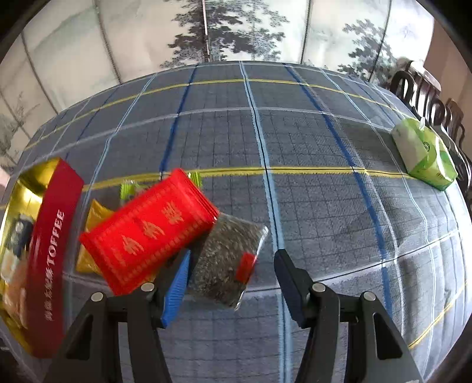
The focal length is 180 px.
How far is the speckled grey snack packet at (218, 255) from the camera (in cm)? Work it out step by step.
Actual size ≈ 3.1 cm
Opposite edges: (201, 249), (246, 266)
Size in pixels = √((246 − 201)² + (266 − 249)²) = 48 px
Depth = focal length × actual size / size in pixels = 180 × 3.1 / 48 = 11.6 cm
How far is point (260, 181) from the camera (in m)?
0.17
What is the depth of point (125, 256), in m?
0.11
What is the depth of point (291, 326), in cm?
10.6
